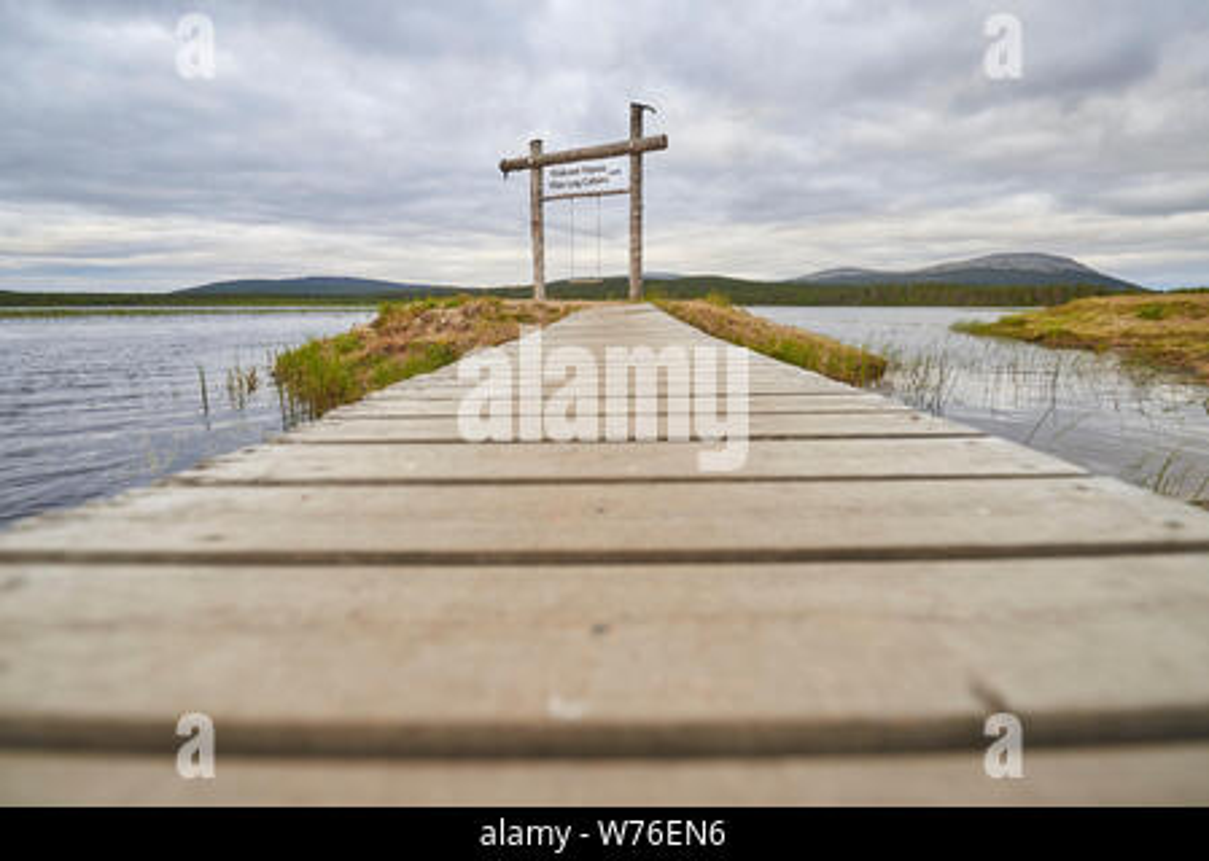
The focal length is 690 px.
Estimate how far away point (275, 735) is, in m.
0.618
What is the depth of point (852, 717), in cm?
62.1
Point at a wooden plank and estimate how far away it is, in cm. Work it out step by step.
Pixel: (634, 461)
Opposite edges: (181, 477), (1078, 469)
Size in pixels = sqrt((1078 - 181)**2 + (477 - 469)**2) = 897 px
Actual size ~ 120.0 cm
Depth = focal length * actual size / size in pixels = 690 * 120.0 / 897 = 92.3 cm
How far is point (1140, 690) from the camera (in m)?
0.633
